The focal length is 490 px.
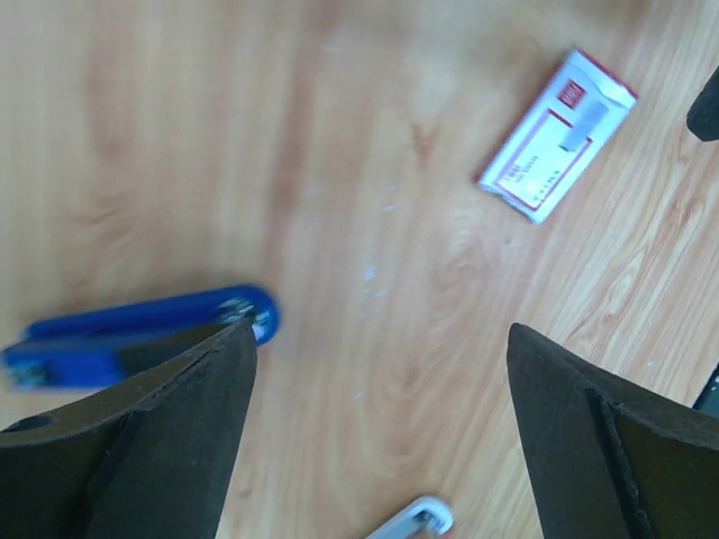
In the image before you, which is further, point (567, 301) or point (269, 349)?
point (269, 349)

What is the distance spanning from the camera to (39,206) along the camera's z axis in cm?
27.2

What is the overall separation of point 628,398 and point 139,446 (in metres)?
0.085

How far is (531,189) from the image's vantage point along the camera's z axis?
23.5 centimetres

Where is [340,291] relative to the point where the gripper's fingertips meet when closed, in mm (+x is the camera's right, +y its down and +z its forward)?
(-17, -6, 126)

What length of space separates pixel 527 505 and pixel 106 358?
276 millimetres

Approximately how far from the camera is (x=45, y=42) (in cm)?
24.1

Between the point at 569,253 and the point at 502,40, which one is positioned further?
the point at 569,253

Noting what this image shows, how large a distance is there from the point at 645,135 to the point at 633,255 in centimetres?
6.3

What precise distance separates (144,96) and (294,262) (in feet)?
0.366

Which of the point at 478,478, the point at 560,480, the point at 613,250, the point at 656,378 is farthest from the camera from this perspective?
the point at 478,478

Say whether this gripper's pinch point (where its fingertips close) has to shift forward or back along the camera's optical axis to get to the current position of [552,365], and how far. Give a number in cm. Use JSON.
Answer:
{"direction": "back", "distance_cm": 4.1}

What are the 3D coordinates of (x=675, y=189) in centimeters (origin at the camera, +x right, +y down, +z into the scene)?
(16.2, -4.1, 23.9)

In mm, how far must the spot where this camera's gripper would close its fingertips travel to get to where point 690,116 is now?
123

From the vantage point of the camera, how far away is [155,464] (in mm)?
84

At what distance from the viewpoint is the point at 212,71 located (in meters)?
0.240

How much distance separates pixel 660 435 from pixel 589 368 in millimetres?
36

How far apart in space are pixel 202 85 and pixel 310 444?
22.1cm

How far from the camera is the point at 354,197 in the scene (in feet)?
0.839

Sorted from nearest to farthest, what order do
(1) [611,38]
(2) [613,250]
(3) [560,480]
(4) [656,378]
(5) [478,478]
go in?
(3) [560,480] → (1) [611,38] → (2) [613,250] → (4) [656,378] → (5) [478,478]

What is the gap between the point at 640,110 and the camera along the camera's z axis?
0.748 feet

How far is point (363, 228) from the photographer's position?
26.1cm

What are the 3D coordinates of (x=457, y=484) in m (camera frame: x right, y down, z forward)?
(0.066, 0.143, 0.318)

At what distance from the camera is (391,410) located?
0.988 ft

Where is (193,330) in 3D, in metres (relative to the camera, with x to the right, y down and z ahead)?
(-0.081, 0.030, 0.242)

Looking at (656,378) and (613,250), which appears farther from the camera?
(656,378)

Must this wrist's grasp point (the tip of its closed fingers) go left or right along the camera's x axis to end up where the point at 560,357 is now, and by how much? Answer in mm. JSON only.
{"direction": "right", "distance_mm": 40}
